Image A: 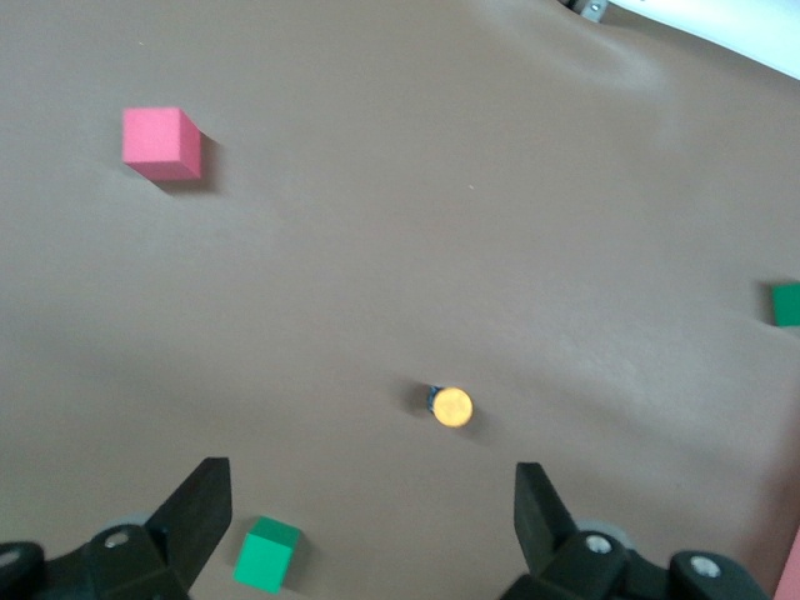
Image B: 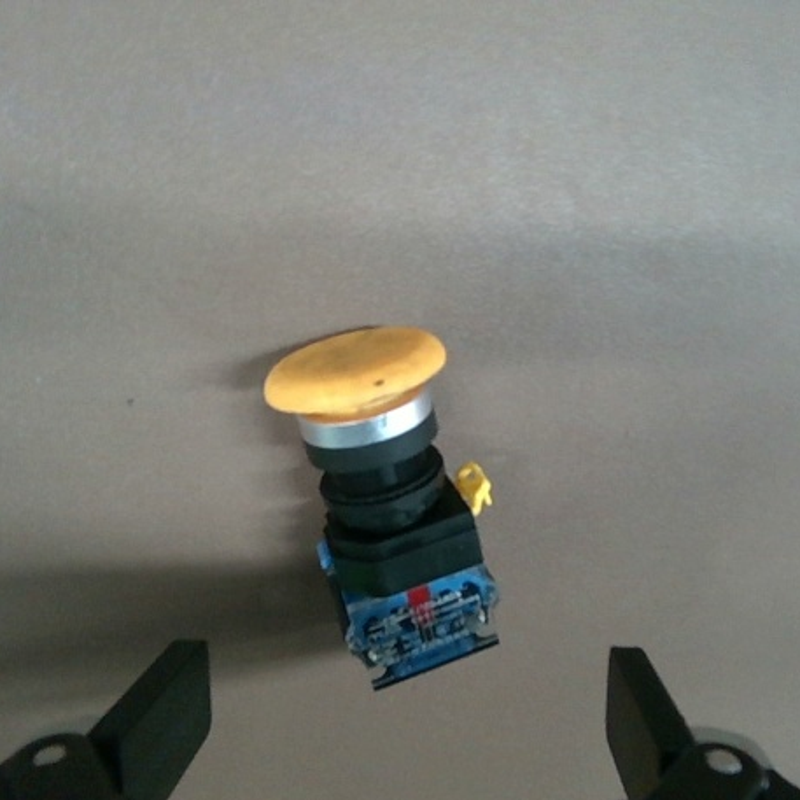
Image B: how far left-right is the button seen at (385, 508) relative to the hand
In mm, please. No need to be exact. Roughly 4 millimetres to the left.
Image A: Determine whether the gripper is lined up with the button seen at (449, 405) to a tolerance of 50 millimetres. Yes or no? No
